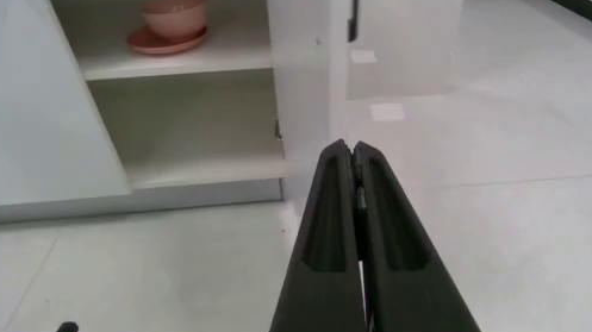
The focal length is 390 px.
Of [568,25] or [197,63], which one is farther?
[568,25]

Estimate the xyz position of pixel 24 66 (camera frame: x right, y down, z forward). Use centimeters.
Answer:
(-49.0, -18.2, 73.8)

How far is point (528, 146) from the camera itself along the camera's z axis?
112.7 centimetres

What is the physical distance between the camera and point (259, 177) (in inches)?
37.17

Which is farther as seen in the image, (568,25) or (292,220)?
(568,25)

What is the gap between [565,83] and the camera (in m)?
1.364

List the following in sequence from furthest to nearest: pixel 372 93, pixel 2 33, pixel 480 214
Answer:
pixel 372 93
pixel 480 214
pixel 2 33

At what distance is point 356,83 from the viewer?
1.402 metres

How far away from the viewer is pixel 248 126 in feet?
3.479

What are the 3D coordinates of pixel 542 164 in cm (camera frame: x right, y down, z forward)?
(71.5, -0.3, 106.8)

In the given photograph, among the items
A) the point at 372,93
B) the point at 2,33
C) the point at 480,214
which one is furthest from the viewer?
the point at 372,93

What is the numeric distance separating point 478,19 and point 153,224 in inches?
67.33

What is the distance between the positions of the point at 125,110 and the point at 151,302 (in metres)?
0.578

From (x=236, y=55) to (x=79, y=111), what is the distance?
329 millimetres

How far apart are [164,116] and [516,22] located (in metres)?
1.653

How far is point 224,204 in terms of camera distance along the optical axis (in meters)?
1.036

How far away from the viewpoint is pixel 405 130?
122.5cm

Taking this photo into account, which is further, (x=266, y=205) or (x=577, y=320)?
(x=266, y=205)

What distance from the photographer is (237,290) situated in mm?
843

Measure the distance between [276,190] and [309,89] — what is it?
0.549 meters

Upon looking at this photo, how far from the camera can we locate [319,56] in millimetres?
410

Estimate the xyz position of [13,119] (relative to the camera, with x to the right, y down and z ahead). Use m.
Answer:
(-0.556, -0.092, 0.807)

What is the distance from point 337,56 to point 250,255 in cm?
64.0
